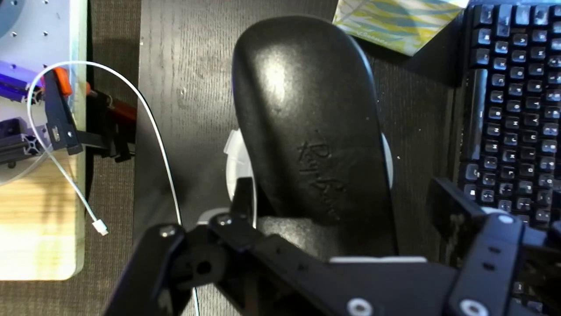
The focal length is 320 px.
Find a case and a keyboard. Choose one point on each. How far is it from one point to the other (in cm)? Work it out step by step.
Case: at (306, 105), depth ≈ 14.3 cm
Keyboard: at (513, 110), depth ≈ 36.5 cm
Gap across the image ≈ 25.4 cm
Depth gap = 36.5 - 14.3 = 22.2 cm
Straight-line distance = sqrt(gap across the image^2 + depth gap^2) = sqrt(25.4^2 + 22.2^2) = 33.7 cm
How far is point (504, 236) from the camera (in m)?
0.106
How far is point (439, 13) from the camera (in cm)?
29.5
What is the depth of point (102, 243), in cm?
122.3
